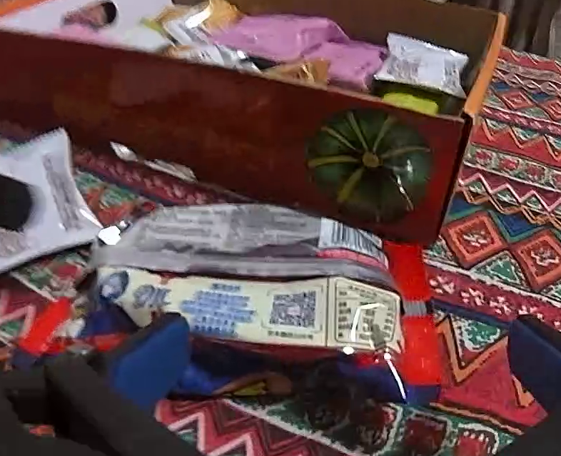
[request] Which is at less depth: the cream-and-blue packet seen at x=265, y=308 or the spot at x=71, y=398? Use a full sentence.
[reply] Of the cream-and-blue packet seen at x=265, y=308 and the spot at x=71, y=398, the one in front from the camera's view is the spot at x=71, y=398.
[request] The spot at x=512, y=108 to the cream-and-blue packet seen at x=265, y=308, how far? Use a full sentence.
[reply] The spot at x=512, y=108 and the cream-and-blue packet seen at x=265, y=308 are 315 mm apart.
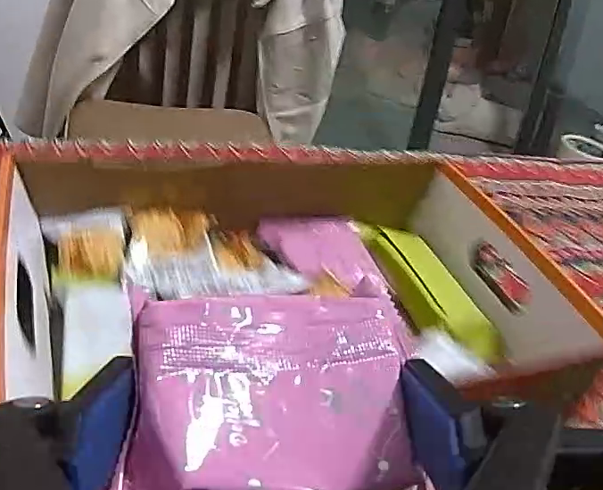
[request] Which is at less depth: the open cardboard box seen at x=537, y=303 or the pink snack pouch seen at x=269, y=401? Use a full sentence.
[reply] Of the open cardboard box seen at x=537, y=303 and the pink snack pouch seen at x=269, y=401, the one in front from the camera's view is the pink snack pouch.
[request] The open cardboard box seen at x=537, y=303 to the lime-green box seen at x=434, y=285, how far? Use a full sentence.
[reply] The open cardboard box seen at x=537, y=303 and the lime-green box seen at x=434, y=285 are 72 mm apart.
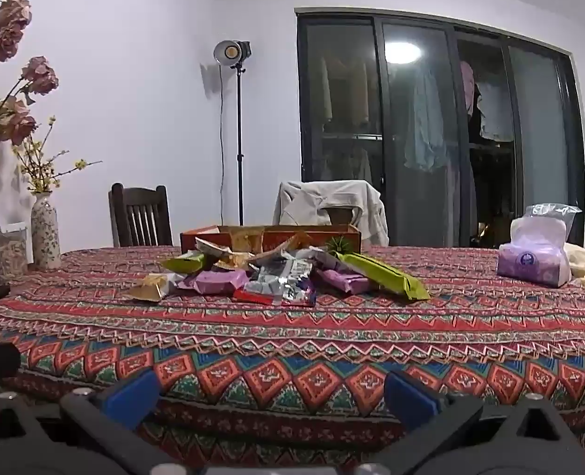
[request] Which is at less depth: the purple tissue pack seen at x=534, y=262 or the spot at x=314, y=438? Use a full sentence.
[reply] Of the purple tissue pack seen at x=534, y=262 and the spot at x=314, y=438, the one in front from the camera's view is the spot at x=314, y=438.
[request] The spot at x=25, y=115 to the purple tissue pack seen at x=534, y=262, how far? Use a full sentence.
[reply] The spot at x=25, y=115 and the purple tissue pack seen at x=534, y=262 are 916 mm apart.
